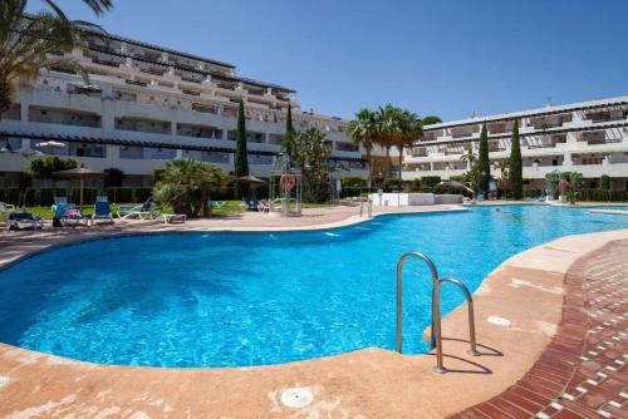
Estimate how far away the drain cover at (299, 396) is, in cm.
301.9
